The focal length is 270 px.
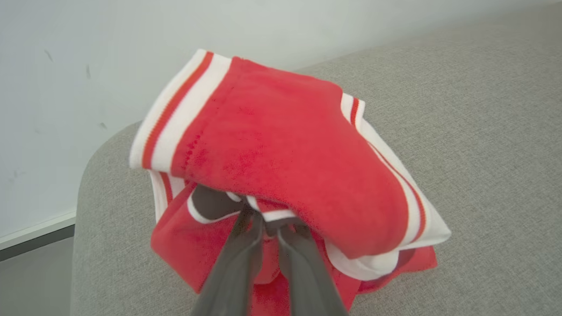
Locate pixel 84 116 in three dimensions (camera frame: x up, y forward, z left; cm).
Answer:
(6.7, 42.5, 31.8)

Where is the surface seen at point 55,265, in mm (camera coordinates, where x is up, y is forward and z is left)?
(-227, 519, 483)

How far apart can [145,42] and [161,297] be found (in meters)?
0.353

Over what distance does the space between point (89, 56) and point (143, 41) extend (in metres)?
0.076

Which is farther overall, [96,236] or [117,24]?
[117,24]

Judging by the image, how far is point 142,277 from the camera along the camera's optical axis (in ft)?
0.526

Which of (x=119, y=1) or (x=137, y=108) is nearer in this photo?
(x=119, y=1)

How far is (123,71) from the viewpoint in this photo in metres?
0.395

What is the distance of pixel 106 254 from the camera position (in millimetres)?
180

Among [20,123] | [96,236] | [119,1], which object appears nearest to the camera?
[96,236]

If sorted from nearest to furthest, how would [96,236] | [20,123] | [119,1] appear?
[96,236] < [119,1] < [20,123]

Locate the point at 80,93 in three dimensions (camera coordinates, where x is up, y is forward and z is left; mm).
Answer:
(97, 399, 302)

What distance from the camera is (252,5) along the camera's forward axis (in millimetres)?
383

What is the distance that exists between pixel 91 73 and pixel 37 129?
14.3 centimetres

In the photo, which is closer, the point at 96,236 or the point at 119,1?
the point at 96,236

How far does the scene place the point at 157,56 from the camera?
39.6cm

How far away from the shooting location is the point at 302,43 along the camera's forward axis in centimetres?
44.0

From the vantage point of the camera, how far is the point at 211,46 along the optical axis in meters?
0.406

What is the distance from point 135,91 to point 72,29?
0.106 meters

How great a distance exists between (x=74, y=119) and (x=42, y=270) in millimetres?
360

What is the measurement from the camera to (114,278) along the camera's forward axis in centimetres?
16.7

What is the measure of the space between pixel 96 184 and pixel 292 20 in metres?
0.340

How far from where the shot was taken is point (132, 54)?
0.384 m
